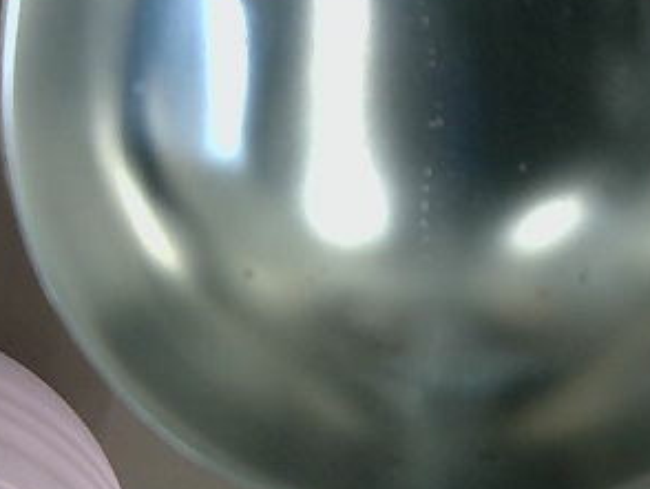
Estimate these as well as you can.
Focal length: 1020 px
<question>What's the z-distance of the scoop @ (460, 102) from the camera? Give it in inches. Digits only.</question>
<answer>6.2</answer>
<question>Straight-line distance, pixel (438, 173) to the scoop @ (460, 102)? Give it in inches. Digits only.</question>
<answer>0.5</answer>
<question>How far is pixel (281, 240) away from pixel (275, 27)? Give it in inches. Digits only.</question>
<answer>1.4</answer>
<question>Checking: how far is pixel (281, 240) from my camera right now? Give it in inches. Digits only.</question>
<answer>6.0</answer>
<question>Estimate how far pixel (138, 202) lies from pixel (69, 63) in the physical scene. Give it in inches. Digits only.</question>
<answer>1.1</answer>
<question>Now find how far pixel (140, 169) is from pixel (359, 111). Give it in inches. Digits only.</question>
<answer>1.4</answer>
